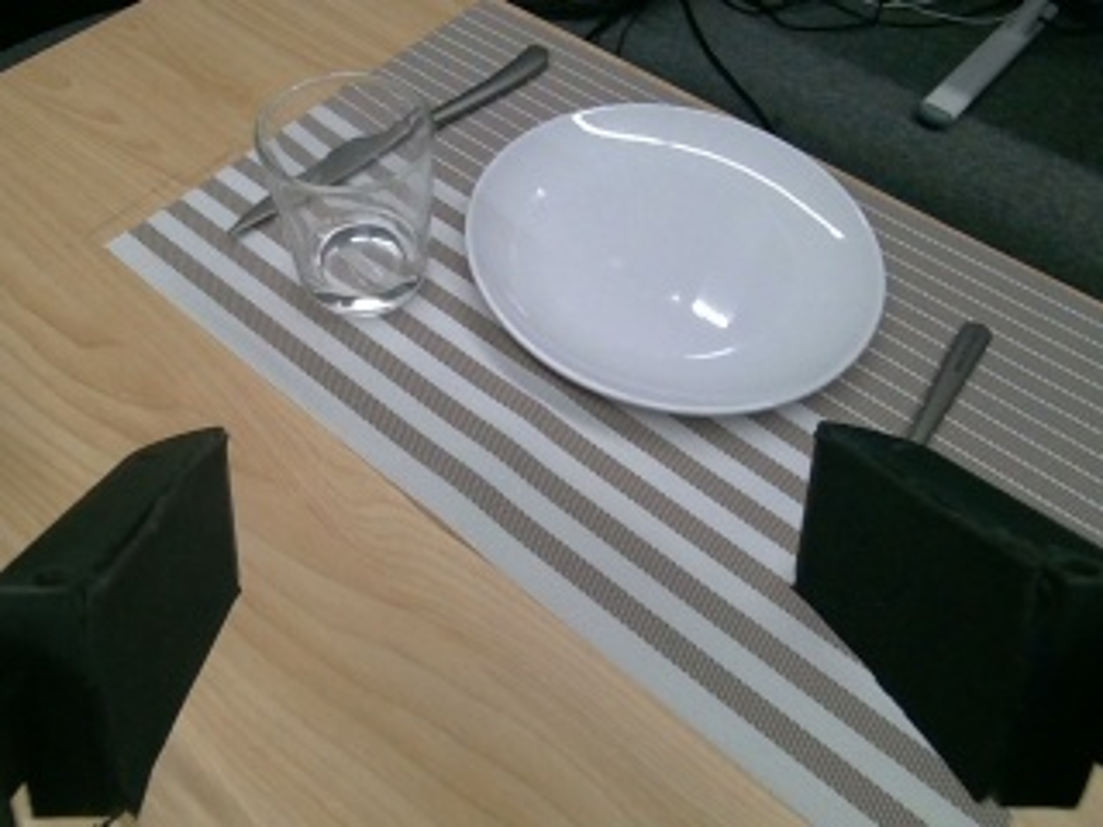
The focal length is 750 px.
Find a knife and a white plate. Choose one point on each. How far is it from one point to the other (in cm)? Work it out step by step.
Knife: pixel (356, 153), depth ≈ 34.5 cm
White plate: pixel (677, 253), depth ≈ 37.7 cm
Difference across the image ≈ 16.2 cm
Depth difference = 37.7 - 34.5 = 3.2 cm
Distance = √(difference across the image² + depth difference²) = √(16.2² + 3.2²) = 16.5 cm
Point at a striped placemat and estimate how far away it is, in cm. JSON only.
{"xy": [629, 508], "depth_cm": 31.0}
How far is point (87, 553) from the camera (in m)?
0.068
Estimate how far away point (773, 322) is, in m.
0.354
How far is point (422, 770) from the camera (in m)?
0.259
